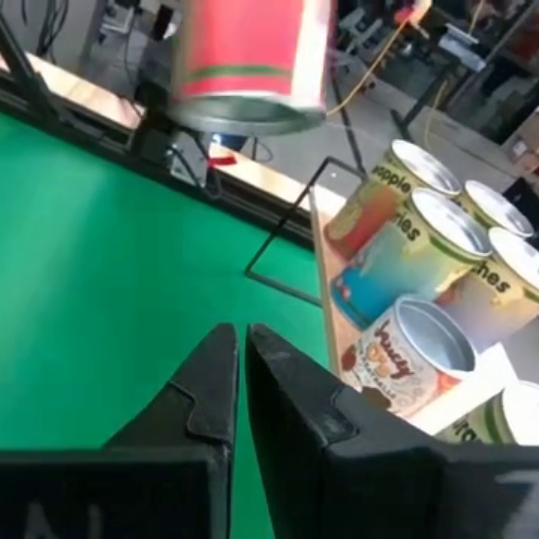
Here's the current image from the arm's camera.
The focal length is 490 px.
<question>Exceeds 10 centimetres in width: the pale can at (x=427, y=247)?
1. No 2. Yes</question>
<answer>1</answer>
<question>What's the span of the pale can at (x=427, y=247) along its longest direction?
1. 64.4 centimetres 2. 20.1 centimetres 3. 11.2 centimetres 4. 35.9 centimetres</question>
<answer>3</answer>
